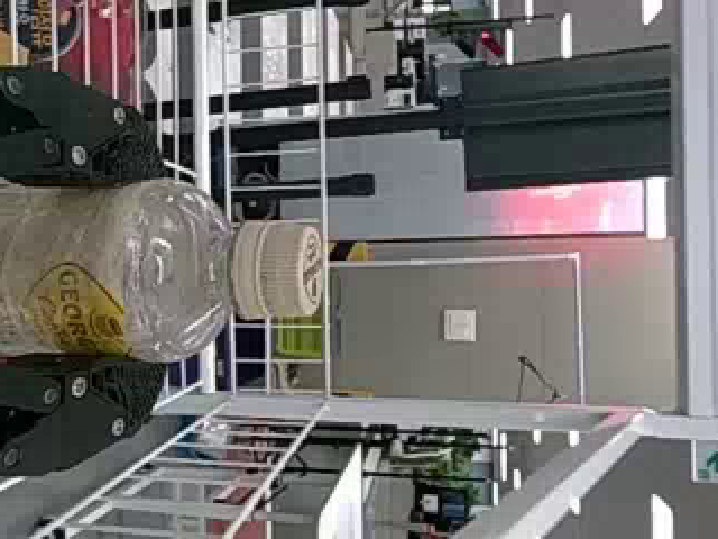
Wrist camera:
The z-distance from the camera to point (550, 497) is 0.21 m.
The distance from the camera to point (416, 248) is 2.02 m.
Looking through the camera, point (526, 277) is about 1.92 m away.
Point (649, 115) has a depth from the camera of 1.22 m.
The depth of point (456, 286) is 1.95 m.
